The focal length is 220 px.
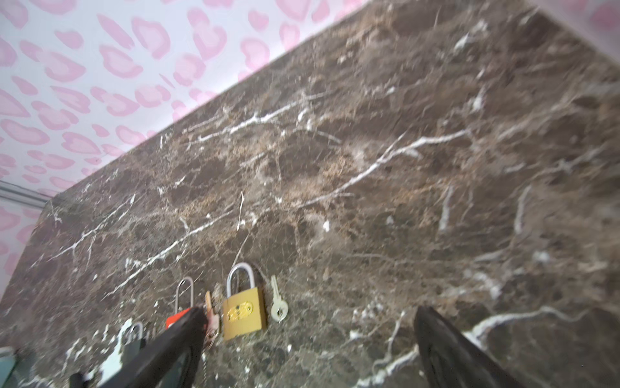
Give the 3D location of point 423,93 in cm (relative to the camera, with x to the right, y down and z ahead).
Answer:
(13.9, -11.5, 26.3)

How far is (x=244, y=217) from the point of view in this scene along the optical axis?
11.92 inches

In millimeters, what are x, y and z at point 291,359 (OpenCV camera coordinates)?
(-16, 149, 210)

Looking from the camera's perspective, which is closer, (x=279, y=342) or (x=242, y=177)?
(x=279, y=342)

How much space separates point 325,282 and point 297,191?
0.110 meters

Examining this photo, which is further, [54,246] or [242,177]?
[54,246]

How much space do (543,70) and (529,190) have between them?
0.417ft

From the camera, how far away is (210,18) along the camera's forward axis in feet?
1.278

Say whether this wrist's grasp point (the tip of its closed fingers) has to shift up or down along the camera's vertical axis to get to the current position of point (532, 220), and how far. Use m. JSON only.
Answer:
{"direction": "up", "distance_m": 0.030}

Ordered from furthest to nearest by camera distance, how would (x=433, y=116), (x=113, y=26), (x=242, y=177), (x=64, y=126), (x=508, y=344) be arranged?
(x=64, y=126) > (x=113, y=26) > (x=242, y=177) > (x=433, y=116) > (x=508, y=344)

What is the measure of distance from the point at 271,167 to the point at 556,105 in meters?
0.310

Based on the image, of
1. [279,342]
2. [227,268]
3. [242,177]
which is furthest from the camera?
[242,177]

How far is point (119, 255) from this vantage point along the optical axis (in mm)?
387

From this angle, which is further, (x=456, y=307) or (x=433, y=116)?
(x=433, y=116)

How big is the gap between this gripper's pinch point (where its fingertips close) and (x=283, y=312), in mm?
154

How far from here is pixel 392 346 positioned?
182 mm

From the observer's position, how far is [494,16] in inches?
10.34

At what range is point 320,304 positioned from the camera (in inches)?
8.61

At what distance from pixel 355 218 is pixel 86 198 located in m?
0.671

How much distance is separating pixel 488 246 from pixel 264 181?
0.257 metres

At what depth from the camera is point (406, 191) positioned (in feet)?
0.742

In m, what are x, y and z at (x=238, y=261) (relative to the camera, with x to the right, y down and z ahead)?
(-0.090, 0.080, 0.279)

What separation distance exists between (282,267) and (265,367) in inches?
3.56

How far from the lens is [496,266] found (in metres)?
0.174

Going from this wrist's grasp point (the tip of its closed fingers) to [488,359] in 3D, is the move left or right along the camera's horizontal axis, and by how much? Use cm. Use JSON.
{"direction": "right", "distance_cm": 5.5}

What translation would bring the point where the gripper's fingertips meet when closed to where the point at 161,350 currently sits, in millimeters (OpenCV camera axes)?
(-47, -3, -23)

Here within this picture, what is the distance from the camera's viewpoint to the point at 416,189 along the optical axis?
0.731ft
